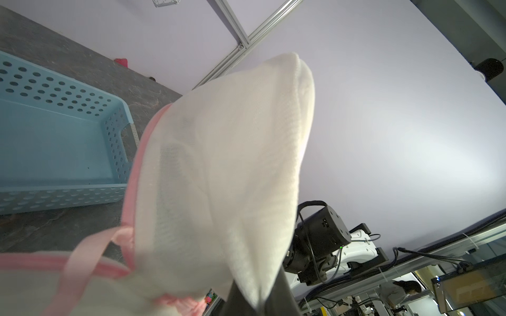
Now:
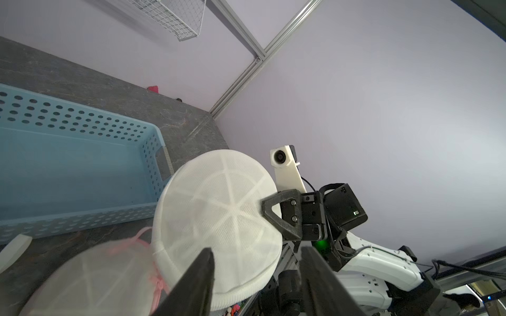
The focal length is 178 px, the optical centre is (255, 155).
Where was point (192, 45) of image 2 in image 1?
[170, 18]
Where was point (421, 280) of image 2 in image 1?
moved
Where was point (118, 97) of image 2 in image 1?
[77, 64]
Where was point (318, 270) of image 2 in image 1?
on the gripper
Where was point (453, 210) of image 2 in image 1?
[411, 204]
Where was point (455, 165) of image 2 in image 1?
[415, 163]
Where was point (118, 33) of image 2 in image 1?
out of view
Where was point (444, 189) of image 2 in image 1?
[405, 185]
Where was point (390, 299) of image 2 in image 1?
moved
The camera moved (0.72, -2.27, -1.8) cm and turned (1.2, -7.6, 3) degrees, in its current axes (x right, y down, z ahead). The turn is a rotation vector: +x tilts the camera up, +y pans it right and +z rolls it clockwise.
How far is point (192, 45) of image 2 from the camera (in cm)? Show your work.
Match in image 1: (170, 18)
Lens distortion: small, but non-square pixels can throw off triangulation
Depth ≈ 63.9 cm
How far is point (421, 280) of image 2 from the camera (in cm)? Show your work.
Match in image 1: it moved, so can't triangulate
Depth ≈ 35.1 cm
